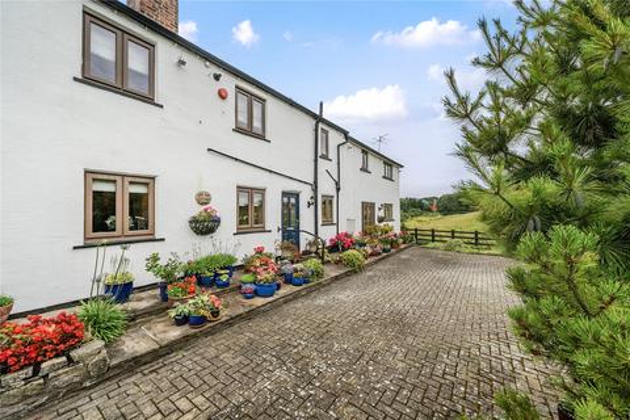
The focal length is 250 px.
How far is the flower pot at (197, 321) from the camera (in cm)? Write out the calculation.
Opposite edges: (188, 320), (207, 320)
True span ≈ 33.9 cm
Apparent span = 207 − 188 = 19 px
Distance from the camera = focal length × true span ÷ apparent span = 250 × 33.9 ÷ 19 = 446.1 cm
